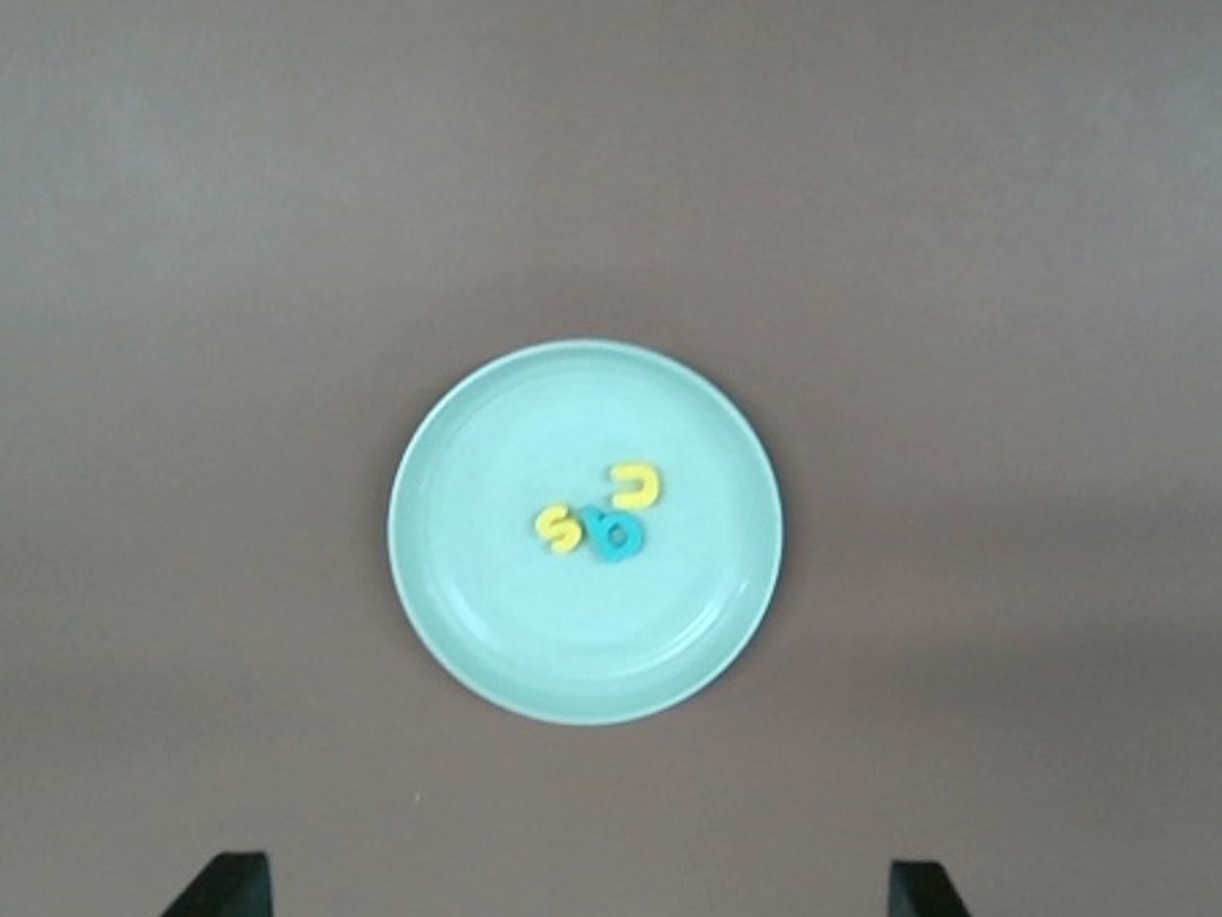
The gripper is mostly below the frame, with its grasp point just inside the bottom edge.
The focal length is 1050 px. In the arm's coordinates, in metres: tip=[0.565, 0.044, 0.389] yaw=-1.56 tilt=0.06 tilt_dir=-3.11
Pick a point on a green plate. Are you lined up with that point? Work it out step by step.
Green plate: at (490, 582)
Where the gripper would land: (629, 489)
Offset right in the picture ~ -0.074 m
Offset up in the picture ~ -0.049 m
Picture right, in the arm's axes = (cos(yaw), sin(yaw)) = (cos(-1.56), sin(-1.56)) = (0.011, -1.000)
Picture up, in the arm's axes = (-sin(yaw), cos(yaw)) = (1.000, 0.011)
Move = offset right * picture right + offset up * picture up = -0.074 * (0.011, -1.000) + (-0.049) * (1.000, 0.011) = (-0.050, 0.073) m
Goal = tip + move = (0.565, 0.044) + (-0.050, 0.073) = (0.515, 0.117) m
Distance to move = sqrt((-0.050)**2 + 0.073**2) = 0.088 m
Lined up (within 0.02 m)? 0.088 >= 0.02, so no
